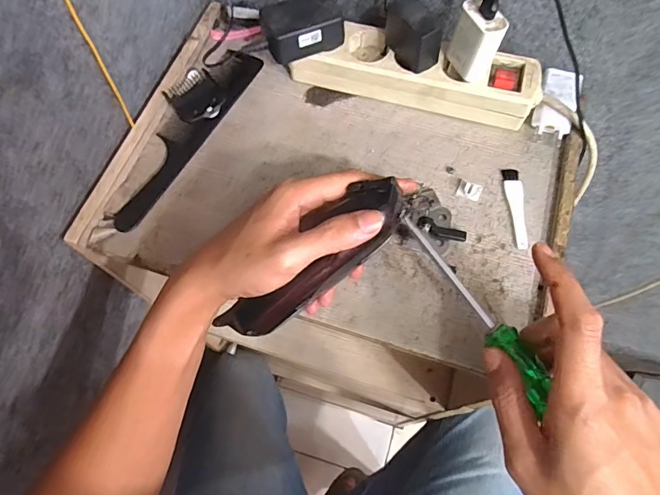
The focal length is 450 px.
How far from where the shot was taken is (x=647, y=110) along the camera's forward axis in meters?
0.436

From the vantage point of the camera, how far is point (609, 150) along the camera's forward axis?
493 mm

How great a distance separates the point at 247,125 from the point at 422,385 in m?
0.402

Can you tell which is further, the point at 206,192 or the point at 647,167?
the point at 647,167

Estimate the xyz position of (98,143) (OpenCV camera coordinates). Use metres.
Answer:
(-0.200, -0.090, 0.393)

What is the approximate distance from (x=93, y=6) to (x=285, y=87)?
171 mm

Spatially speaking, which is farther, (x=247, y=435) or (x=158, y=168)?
(x=247, y=435)

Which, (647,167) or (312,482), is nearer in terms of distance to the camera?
(647,167)

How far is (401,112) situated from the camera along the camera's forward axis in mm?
431

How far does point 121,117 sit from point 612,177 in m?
0.542

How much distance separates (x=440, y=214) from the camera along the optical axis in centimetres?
38.4

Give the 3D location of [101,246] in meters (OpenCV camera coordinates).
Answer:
(-0.194, -0.001, 0.384)

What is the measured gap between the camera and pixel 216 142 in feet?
1.389

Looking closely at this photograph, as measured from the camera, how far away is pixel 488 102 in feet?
1.303

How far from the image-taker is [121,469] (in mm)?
328

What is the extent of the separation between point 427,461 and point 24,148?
634 millimetres

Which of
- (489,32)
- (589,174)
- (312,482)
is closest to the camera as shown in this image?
(489,32)

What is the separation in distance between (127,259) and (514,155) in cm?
35.5

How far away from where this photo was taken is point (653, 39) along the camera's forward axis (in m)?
0.373

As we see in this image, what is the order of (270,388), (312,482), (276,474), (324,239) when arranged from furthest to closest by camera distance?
(312,482)
(270,388)
(276,474)
(324,239)

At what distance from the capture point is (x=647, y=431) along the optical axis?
0.233 meters

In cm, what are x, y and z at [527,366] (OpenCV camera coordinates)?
(13.3, 8.0, 29.7)

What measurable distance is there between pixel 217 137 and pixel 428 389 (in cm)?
41.4
